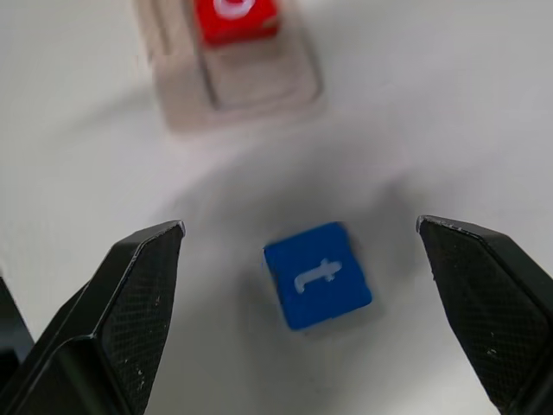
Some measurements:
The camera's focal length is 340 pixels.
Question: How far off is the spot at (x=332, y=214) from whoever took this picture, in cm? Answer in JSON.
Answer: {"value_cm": 14.0}

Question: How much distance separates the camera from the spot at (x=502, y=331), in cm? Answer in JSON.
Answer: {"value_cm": 6.8}

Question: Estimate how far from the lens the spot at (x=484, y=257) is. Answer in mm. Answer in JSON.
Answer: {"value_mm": 73}

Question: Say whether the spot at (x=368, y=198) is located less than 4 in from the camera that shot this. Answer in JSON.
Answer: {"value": false}

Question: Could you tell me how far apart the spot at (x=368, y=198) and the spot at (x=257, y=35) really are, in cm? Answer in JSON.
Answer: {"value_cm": 8.3}

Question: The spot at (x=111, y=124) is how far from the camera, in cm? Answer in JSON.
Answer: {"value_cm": 14.3}

